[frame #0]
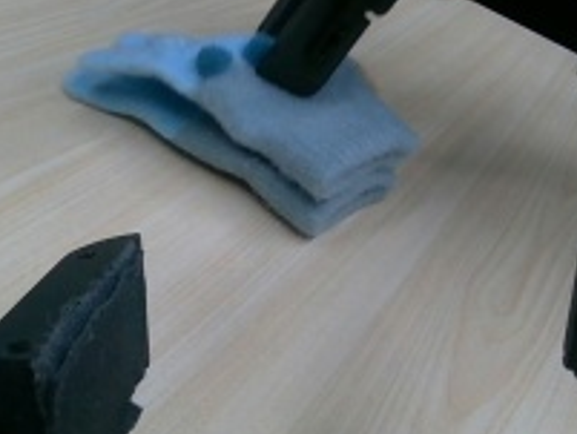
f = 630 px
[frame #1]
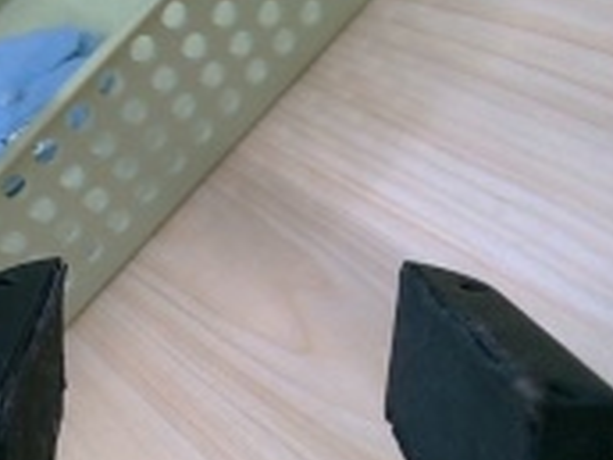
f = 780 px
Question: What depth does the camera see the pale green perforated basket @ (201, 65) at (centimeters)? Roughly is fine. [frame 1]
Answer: Roughly 27 cm

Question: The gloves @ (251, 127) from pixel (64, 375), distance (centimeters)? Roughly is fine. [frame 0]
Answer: Roughly 16 cm

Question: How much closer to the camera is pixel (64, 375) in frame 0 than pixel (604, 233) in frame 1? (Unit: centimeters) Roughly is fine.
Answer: 18 cm

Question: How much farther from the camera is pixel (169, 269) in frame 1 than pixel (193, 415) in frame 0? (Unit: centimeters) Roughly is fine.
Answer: 12 cm

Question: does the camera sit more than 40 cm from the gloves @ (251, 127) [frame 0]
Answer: Nope

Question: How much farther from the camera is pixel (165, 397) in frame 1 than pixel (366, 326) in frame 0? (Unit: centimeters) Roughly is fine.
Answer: 6 cm

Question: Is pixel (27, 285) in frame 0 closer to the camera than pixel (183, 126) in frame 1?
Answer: Yep

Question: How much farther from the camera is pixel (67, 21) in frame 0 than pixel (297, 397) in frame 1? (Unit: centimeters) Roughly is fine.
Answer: 4 cm

